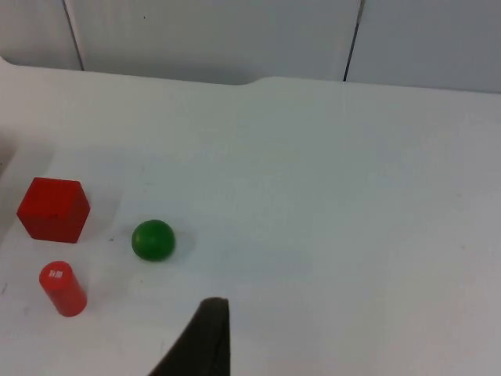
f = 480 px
gripper aperture needed for the green ball located at x=153, y=240 in cm? -> 4.3
Test: the red cube located at x=52, y=211 width greater than 10 cm? True or false? -> false
How far from the camera would you say the red cube located at x=52, y=211 is in cm? -> 47.6
